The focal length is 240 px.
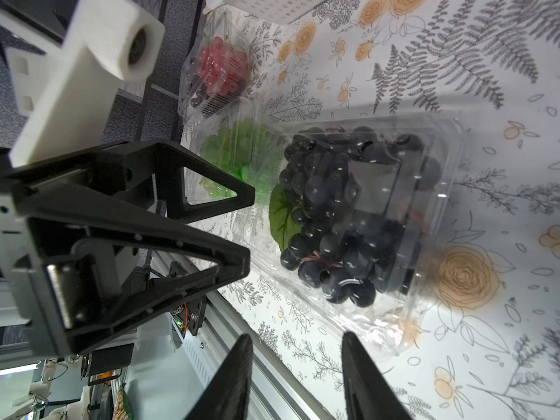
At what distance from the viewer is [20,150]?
0.350 feet

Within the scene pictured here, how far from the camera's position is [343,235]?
15.2 centimetres

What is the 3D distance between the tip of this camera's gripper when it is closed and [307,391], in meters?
0.187

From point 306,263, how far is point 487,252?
11.8cm

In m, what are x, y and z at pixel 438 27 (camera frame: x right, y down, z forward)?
(0.132, -0.141, 0.189)

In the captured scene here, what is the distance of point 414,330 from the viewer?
17.0cm

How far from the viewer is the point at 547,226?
12.7cm

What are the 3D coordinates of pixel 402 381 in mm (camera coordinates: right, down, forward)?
(93, 121, 171)

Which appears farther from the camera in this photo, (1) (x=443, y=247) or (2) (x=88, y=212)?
(1) (x=443, y=247)

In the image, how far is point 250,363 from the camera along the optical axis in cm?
9.2

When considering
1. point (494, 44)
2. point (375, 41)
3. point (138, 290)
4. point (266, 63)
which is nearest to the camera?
point (138, 290)

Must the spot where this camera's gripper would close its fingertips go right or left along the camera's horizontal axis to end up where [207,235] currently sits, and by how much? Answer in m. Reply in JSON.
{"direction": "left", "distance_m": 0.038}

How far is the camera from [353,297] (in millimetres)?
150

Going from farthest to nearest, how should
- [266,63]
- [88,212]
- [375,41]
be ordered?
1. [266,63]
2. [375,41]
3. [88,212]

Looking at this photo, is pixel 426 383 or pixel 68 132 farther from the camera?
pixel 426 383

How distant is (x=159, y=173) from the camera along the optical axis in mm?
191

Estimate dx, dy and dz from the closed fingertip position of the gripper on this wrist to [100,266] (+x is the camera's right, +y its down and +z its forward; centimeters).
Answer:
(-7.7, -3.0, 0.3)

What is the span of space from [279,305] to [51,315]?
22.1 centimetres

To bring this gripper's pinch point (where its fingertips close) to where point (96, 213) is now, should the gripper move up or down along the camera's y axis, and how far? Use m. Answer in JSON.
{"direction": "up", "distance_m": 0.050}

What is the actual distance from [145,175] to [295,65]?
25.8 centimetres

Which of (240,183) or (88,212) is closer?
(88,212)

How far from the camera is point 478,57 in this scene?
0.164 meters

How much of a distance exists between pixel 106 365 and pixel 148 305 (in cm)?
82.8

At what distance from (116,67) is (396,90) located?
210mm

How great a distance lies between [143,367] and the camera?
63.9 cm

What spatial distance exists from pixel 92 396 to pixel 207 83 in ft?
4.121

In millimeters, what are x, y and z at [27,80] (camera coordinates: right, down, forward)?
(-122, -59, 122)
